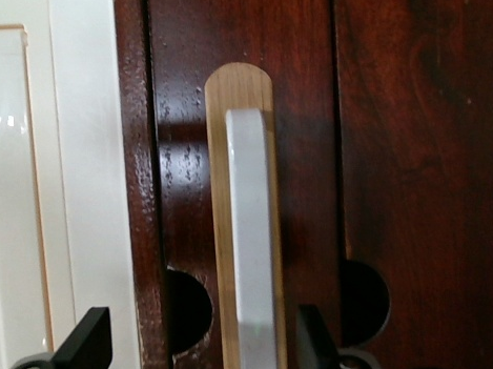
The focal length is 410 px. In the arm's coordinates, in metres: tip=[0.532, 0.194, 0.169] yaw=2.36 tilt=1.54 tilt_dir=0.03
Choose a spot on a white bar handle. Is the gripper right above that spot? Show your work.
White bar handle: at (253, 258)
Where the gripper would land: (281, 294)
Gap right in the picture ~ -0.007 m
Gap up in the picture ~ 0.024 m
Picture right, in the arm's axes = (cos(yaw), sin(yaw)) = (cos(2.36), sin(2.36)) = (-0.710, 0.704)
Picture up, in the arm's axes = (-sin(yaw), cos(yaw)) = (-0.704, -0.710)
Move = gap right * picture right + gap up * picture up = -0.007 * (-0.710, 0.704) + 0.024 * (-0.704, -0.710) = (-0.012, -0.022) m
New position = tip + move = (0.532, 0.194) + (-0.012, -0.022) = (0.520, 0.172) m
Length of the move = sqrt((-0.012)**2 + (-0.022)**2) = 0.025 m
Lined up (within 0.02 m)? 0.025 >= 0.02, so no
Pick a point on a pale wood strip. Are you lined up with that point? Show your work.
Pale wood strip: at (243, 88)
Where the gripper would land: (281, 294)
Gap right in the picture ~ -0.074 m
Gap up in the picture ~ 0.042 m
Picture right, in the arm's axes = (cos(yaw), sin(yaw)) = (cos(2.36), sin(2.36)) = (-0.710, 0.704)
Picture up, in the arm's axes = (-sin(yaw), cos(yaw)) = (-0.704, -0.710)
Move = gap right * picture right + gap up * picture up = -0.074 * (-0.710, 0.704) + 0.042 * (-0.704, -0.710) = (0.023, -0.082) m
New position = tip + move = (0.532, 0.194) + (0.023, -0.082) = (0.555, 0.112) m
Length of the move = sqrt(0.023**2 + (-0.082)**2) = 0.085 m
Lined up (within 0.02 m)? 0.085 >= 0.02, so no
